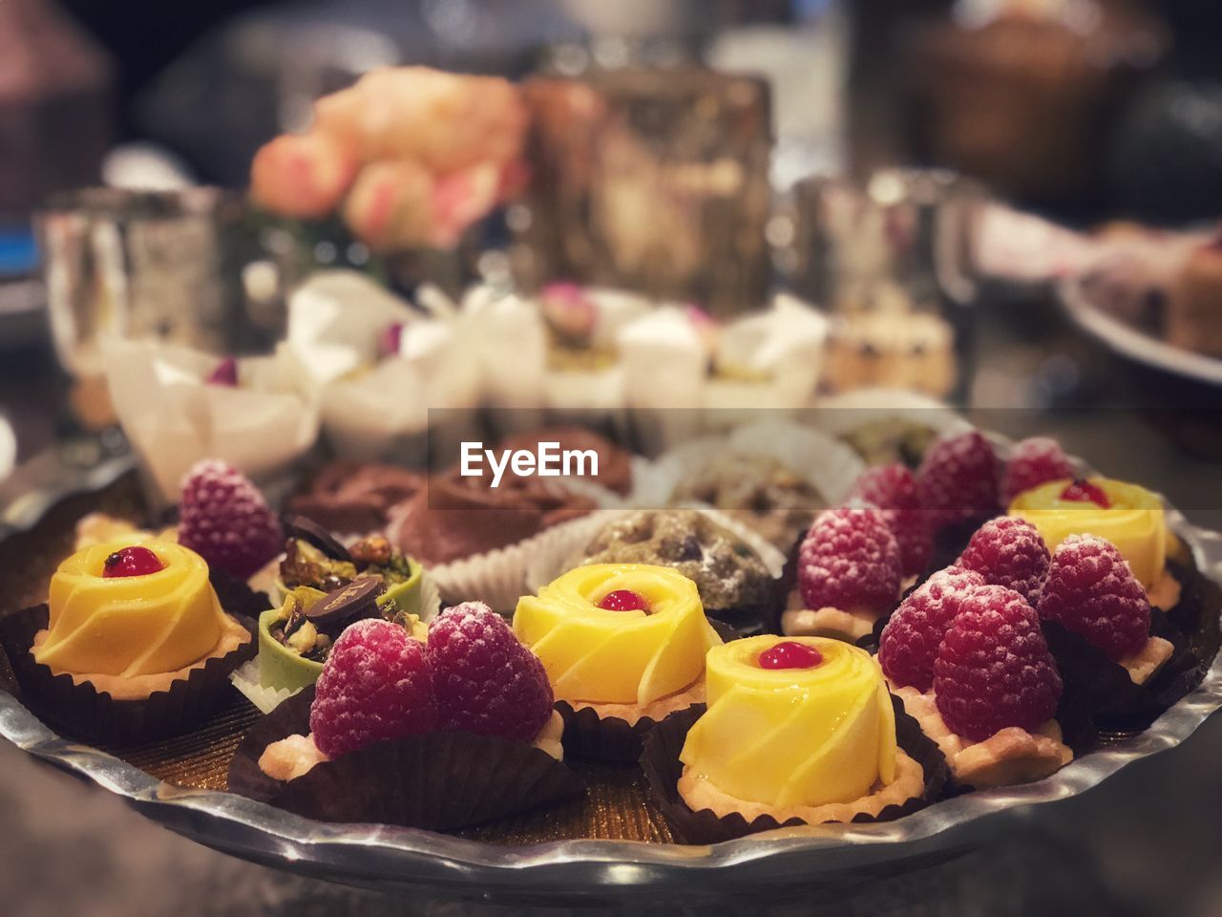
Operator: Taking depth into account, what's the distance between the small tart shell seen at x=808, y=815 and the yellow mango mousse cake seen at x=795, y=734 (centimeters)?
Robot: 1.3 cm
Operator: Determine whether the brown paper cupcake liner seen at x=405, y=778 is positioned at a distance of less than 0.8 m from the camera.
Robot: yes
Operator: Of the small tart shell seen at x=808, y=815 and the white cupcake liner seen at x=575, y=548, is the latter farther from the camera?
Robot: yes
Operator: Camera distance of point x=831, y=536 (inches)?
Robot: 15.4 in
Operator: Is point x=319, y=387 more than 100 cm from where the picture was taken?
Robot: no
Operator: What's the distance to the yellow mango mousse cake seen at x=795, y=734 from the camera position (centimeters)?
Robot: 33.8 cm
